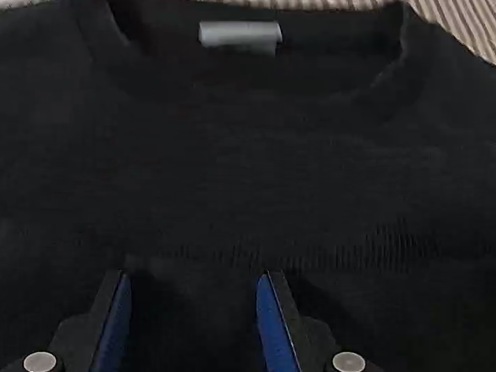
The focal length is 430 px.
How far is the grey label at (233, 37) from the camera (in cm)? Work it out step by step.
Real size ≈ 3.8 cm
Edge pixels: (198, 37), (282, 37)
Size in the image = 282 - 198 = 84 px
Distance from the camera = focal length × real size / size in the image = 430 × 3.8 / 84 = 19.5 cm
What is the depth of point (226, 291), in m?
0.120
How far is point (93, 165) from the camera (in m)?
0.148
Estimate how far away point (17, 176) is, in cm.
14.6
